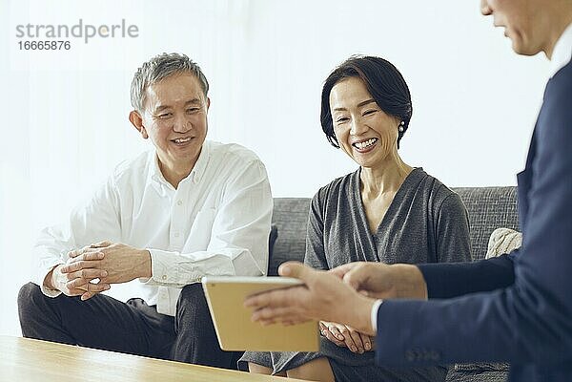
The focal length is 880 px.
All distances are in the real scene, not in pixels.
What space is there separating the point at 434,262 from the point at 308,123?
259cm

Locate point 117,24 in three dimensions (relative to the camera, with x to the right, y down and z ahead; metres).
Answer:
(-0.80, -0.79, 4.16)

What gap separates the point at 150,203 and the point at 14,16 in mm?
1260

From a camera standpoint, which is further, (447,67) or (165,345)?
(447,67)

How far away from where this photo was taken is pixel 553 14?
50.4 inches

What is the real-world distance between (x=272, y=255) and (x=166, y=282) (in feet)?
2.61

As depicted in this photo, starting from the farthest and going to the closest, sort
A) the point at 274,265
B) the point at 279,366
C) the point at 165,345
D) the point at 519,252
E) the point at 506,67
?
the point at 506,67 → the point at 274,265 → the point at 165,345 → the point at 279,366 → the point at 519,252

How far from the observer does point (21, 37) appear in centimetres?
374

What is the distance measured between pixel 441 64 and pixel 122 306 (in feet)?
7.10

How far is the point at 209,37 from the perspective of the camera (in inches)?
190

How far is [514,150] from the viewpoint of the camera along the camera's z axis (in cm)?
401

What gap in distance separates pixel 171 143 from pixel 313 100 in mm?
2029

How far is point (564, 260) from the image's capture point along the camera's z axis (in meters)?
1.13

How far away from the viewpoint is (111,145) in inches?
160

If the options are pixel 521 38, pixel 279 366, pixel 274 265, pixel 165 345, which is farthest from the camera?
pixel 274 265

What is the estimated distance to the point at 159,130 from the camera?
2.91 m

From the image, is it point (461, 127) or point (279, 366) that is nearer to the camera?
point (279, 366)

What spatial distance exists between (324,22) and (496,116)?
3.92 ft

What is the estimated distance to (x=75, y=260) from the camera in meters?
2.58

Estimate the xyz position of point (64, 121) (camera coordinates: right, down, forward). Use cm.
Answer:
(-98, -31, 388)

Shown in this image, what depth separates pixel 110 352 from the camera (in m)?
2.14

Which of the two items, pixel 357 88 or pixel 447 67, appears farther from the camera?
pixel 447 67

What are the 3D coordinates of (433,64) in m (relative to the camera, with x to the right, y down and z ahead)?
(0.72, -0.62, 4.29)
